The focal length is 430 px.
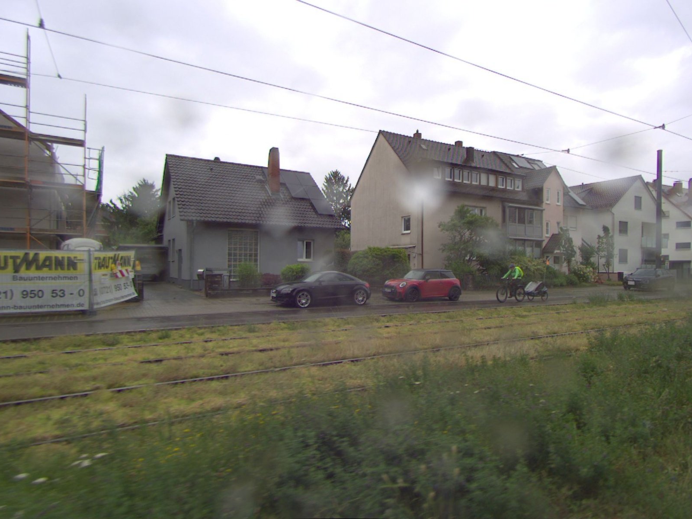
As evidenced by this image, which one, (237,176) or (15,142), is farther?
(237,176)

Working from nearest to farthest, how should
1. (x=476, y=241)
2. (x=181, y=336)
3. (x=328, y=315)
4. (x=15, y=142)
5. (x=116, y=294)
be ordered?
(x=181, y=336)
(x=328, y=315)
(x=116, y=294)
(x=15, y=142)
(x=476, y=241)

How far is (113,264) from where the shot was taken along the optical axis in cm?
1518

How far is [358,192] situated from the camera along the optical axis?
123ft

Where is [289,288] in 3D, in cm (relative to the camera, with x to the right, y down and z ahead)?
(-212, 105, 1588)

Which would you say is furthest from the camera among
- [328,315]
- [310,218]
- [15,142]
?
[310,218]

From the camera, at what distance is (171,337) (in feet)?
28.4

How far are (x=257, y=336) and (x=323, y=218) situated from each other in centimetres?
1791

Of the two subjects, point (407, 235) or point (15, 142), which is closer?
point (15, 142)

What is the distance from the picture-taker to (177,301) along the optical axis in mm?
15600

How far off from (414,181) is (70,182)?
68.7 ft

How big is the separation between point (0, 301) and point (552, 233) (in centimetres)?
3724

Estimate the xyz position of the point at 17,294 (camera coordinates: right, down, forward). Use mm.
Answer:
(-9563, 980, 12398)

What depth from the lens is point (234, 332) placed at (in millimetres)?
9361

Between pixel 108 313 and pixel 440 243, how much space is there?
2383 cm

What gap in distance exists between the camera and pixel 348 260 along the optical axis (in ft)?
79.5

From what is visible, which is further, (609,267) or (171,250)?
(609,267)

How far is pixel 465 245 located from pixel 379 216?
8.63m

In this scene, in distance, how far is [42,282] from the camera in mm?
12671

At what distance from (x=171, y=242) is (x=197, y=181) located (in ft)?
15.0

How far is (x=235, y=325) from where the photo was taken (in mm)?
9921

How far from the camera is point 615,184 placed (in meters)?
46.2

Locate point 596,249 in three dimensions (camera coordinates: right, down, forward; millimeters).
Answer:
(26353, -993, 44854)
